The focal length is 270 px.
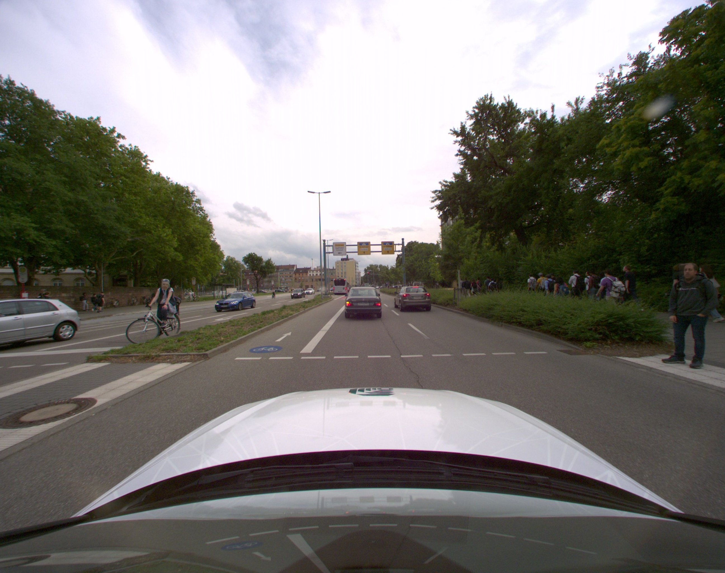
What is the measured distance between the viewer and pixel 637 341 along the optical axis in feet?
20.0

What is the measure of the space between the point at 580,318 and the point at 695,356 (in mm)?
1990

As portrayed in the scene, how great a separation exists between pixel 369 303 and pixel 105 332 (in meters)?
10.4

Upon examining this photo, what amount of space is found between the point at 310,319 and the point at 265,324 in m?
2.57

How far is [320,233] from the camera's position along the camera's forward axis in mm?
31060

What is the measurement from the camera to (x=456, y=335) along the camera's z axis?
7.95 m

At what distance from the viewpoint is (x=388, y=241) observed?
36965mm

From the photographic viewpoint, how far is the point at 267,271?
72865mm

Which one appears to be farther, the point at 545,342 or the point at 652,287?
the point at 652,287

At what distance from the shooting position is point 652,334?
591cm

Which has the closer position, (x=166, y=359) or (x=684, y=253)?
(x=166, y=359)

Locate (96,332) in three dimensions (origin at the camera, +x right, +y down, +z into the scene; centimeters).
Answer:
(-1088, 189, 1090)

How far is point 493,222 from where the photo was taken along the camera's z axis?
2618cm

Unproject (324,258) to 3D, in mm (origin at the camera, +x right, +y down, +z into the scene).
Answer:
(-5771, -3417, 36217)

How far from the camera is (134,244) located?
30.7 meters

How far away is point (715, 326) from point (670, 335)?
126 inches

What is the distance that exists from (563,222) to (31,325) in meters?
31.5

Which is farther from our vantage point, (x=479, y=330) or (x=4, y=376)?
(x=479, y=330)

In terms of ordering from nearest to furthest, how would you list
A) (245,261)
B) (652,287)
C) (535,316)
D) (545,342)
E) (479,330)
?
(545,342) → (535,316) → (479,330) → (652,287) → (245,261)

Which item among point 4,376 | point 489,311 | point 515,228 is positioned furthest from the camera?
point 515,228

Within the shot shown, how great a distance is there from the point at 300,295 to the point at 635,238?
125 ft

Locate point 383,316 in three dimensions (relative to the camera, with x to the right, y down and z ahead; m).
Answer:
(0.76, 1.50, 13.06)

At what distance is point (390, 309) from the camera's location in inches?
670
